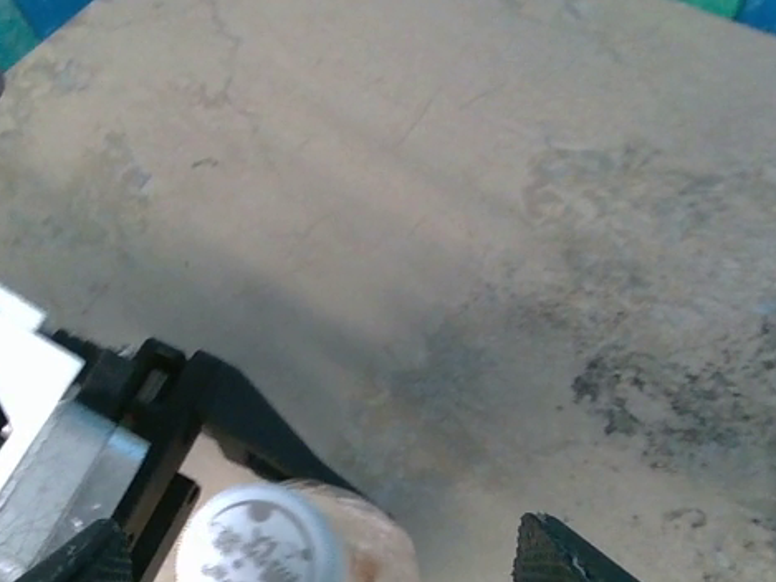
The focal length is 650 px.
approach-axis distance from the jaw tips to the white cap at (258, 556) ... 0.02 meters
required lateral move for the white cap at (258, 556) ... left
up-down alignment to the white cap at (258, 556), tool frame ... 0.02 meters down
